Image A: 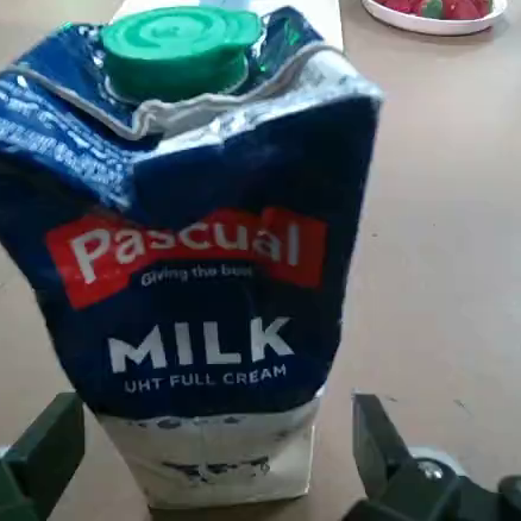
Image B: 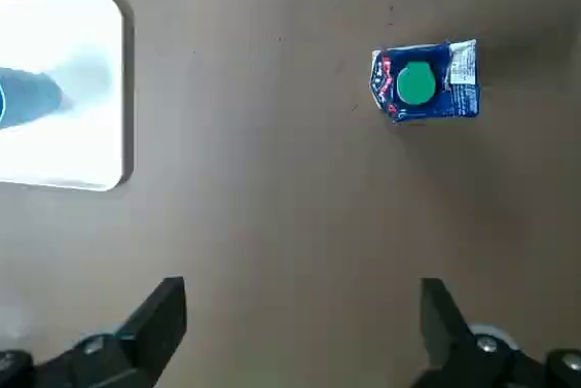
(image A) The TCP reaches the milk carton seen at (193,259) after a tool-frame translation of 0 cm left, 6 cm up and 5 cm back.
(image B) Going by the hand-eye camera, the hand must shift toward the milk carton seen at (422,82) up.
